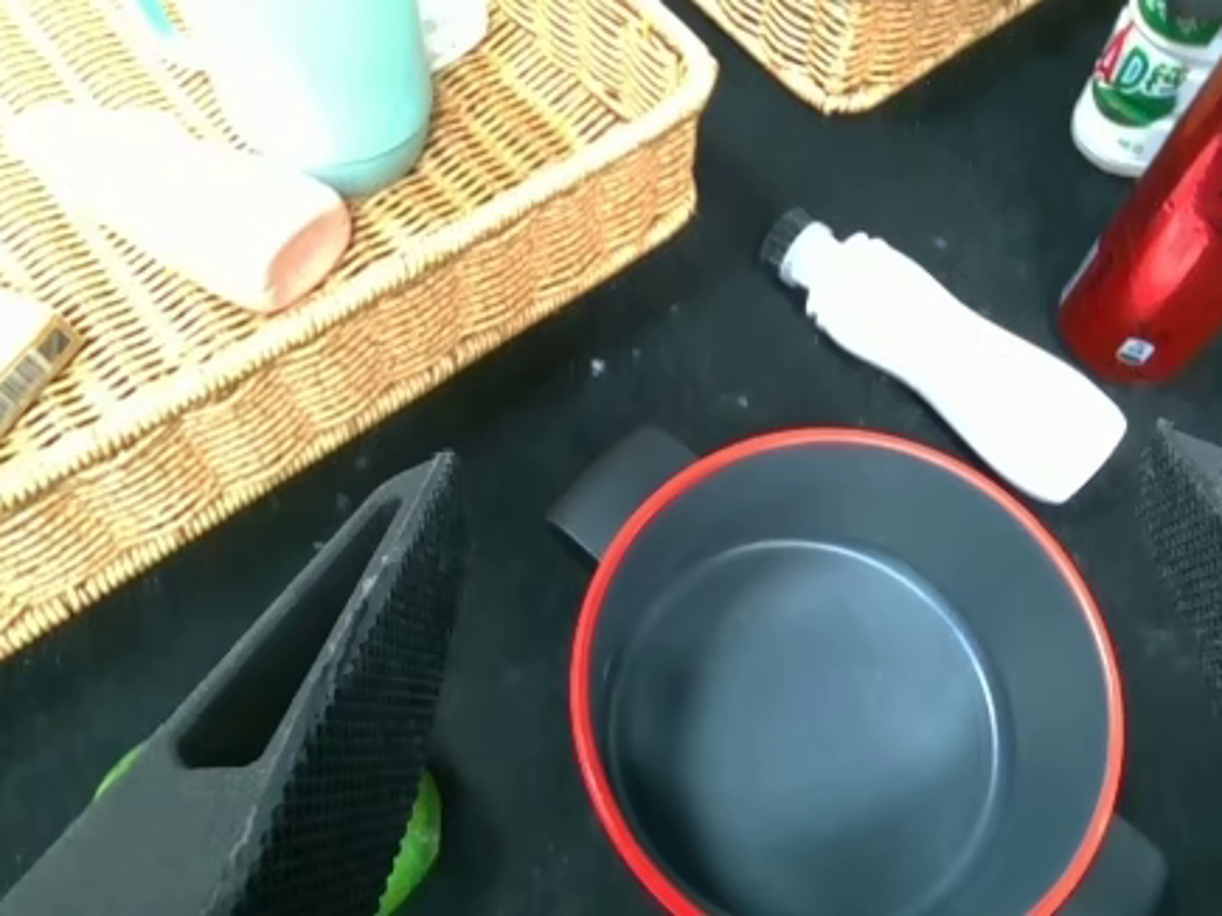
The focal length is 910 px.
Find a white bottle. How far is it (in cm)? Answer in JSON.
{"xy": [1018, 403], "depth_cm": 32.1}
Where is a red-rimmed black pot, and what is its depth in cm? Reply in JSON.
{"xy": [849, 689], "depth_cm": 30.4}
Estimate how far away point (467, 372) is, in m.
0.338
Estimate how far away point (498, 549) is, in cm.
31.1
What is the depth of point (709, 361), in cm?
35.2
